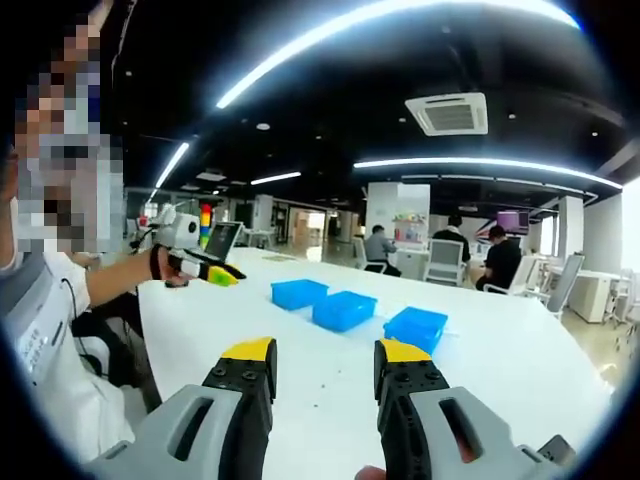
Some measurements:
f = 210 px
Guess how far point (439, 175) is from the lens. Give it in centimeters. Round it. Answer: 429
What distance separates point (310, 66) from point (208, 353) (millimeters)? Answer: 2528
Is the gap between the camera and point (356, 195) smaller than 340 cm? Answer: No
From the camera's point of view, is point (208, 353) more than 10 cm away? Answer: Yes
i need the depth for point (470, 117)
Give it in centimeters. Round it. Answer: 169
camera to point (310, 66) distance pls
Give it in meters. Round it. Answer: 1.69
